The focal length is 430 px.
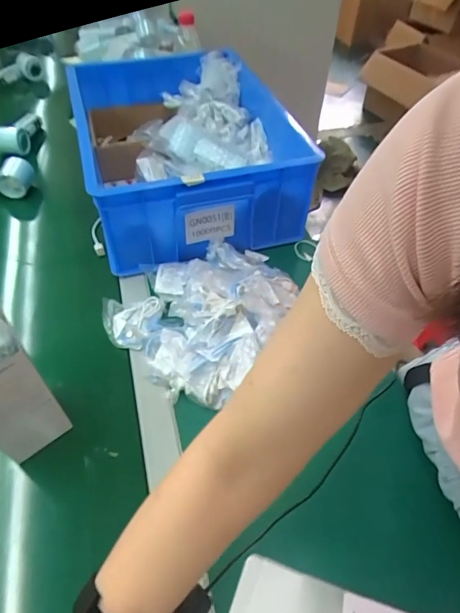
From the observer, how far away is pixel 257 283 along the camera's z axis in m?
0.607

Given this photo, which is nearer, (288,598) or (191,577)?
(191,577)

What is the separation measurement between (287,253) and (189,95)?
0.399 meters

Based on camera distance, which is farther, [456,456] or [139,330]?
[139,330]

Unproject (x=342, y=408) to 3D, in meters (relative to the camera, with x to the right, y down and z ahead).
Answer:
(0.070, 0.063, 0.263)

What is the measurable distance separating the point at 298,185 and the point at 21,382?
0.478 m

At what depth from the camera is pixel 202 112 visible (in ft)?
2.762

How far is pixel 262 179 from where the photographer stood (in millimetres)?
622

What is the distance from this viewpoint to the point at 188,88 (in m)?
0.862

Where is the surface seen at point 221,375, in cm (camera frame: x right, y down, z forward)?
(-1.0, 8.8, 53.9)

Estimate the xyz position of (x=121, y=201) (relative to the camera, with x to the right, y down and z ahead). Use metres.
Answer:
(-0.147, -0.143, 0.577)

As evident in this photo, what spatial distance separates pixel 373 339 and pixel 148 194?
1.424 ft

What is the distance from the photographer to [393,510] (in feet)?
1.523

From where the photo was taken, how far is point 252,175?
60.6cm

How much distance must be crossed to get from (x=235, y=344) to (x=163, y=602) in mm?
306

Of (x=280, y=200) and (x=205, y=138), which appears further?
(x=205, y=138)

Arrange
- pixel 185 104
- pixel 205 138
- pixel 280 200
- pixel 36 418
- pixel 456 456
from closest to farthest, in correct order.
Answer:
pixel 456 456
pixel 36 418
pixel 280 200
pixel 205 138
pixel 185 104

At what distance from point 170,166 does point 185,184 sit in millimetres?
220

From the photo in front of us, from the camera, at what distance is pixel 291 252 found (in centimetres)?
75.8

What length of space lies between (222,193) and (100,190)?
16.9cm

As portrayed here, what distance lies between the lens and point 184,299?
1.882ft

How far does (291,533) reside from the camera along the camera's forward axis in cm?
44.5

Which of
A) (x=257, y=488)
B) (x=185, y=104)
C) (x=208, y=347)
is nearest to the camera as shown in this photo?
(x=257, y=488)
